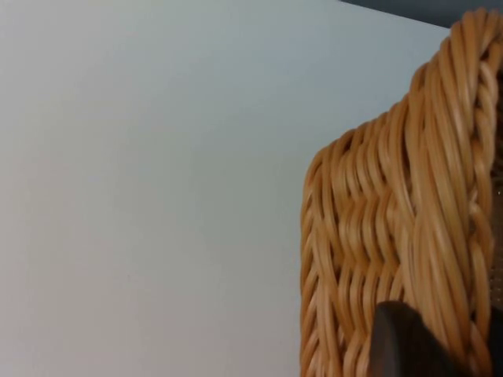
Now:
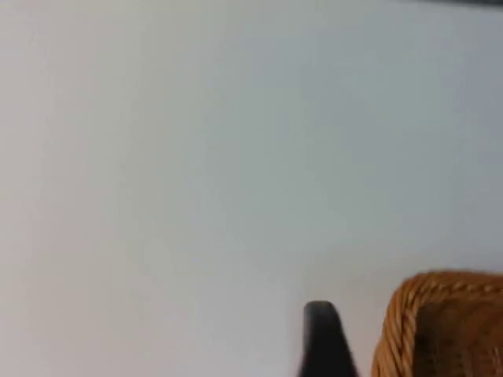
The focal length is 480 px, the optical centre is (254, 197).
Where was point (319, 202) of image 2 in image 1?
[195, 181]
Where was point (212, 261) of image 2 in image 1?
[69, 235]
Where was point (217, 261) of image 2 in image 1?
[74, 236]
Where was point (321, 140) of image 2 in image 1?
[204, 117]
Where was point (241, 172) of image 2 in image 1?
[113, 141]
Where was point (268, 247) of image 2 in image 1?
[135, 223]
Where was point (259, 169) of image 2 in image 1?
[134, 140]
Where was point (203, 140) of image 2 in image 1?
[72, 102]
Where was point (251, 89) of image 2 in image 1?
[132, 52]
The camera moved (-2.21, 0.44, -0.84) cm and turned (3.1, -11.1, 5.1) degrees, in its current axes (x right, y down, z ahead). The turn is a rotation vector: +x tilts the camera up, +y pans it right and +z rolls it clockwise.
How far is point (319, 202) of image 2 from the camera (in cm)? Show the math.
Same point in image 1: (195, 181)
Lens distortion: small
Without the rotation = (195, 181) rotated by (-3.1, 11.1, -5.1) degrees = (288, 208)
Disparity in x = 288 - 319 = -31 px
Pixels from centre = 288 - 254 = 34 px
Depth = (focal length × move right - pixels from centre × move ahead) / disparity = (480 × (-2.21) - 34 × (-0.84)) / (-31) = (-1060.8 - (-28.56)) / (-31) = -1032.24 / (-31) = 33.3 cm
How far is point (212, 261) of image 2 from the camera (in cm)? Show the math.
Same point in image 1: (69, 235)
Lens distortion: small
Without the rotation = (69, 235) rotated by (-3.1, 11.1, -5.1) degrees = (174, 270)
Disparity in x = 174 - 212 = -38 px
Pixels from centre = 174 - 254 = -80 px
Depth = (focal length × move right - pixels from centre × move ahead) / disparity = (480 × (-2.21) - (-80) × (-0.84)) / (-38) = (-1060.8 - 67.2) / (-38) = -1128 / (-38) = 29.7 cm
